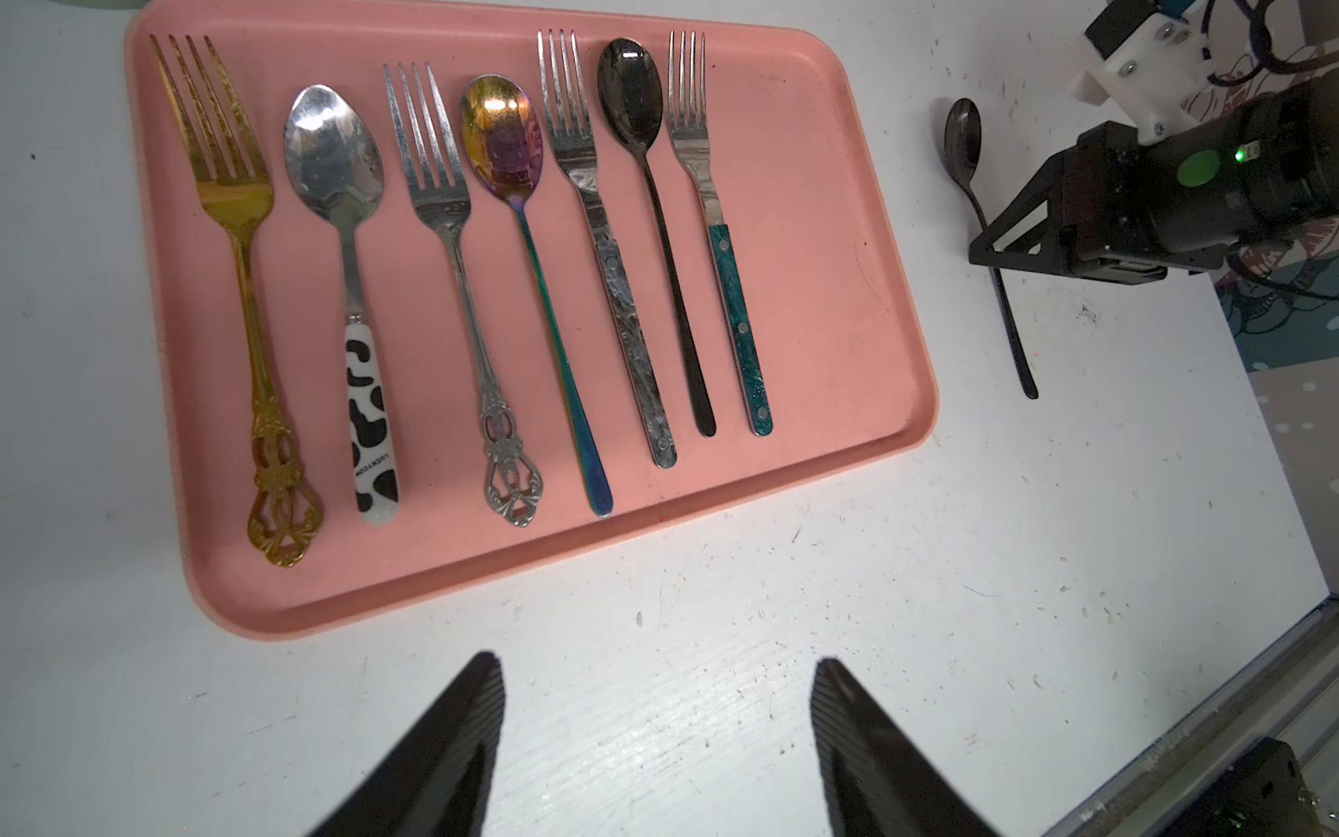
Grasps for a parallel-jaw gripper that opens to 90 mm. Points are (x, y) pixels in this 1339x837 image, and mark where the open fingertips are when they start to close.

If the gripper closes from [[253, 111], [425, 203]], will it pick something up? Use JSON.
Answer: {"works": false, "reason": "blocked"}

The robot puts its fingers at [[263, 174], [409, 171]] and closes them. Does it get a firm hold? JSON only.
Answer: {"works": true}

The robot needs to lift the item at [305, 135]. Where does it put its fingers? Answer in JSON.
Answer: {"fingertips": [[270, 169], [401, 164]]}

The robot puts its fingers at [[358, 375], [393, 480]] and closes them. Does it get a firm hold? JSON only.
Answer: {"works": false, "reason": "too_narrow"}

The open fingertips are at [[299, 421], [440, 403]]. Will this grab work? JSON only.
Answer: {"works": true}

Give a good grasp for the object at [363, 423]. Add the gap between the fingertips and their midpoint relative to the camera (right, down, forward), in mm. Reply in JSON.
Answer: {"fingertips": [[324, 411], [416, 399]], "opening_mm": 36, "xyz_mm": [-129, -2, 208]}

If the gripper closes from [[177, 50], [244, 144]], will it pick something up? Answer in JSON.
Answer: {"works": false, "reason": "slips"}

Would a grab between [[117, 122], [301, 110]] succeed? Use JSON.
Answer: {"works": false, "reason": "blocked"}

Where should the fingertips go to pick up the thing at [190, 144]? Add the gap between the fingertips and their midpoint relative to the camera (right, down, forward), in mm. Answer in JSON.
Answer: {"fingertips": [[134, 99], [283, 105]], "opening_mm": 53, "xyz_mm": [-199, -127, 206]}

